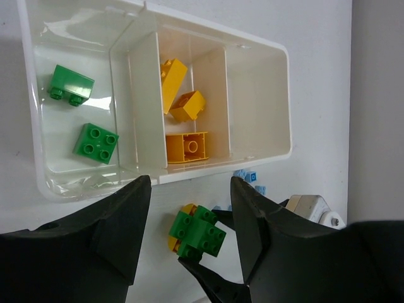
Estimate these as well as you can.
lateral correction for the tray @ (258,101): right
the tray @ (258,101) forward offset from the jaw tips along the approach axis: 0.194m
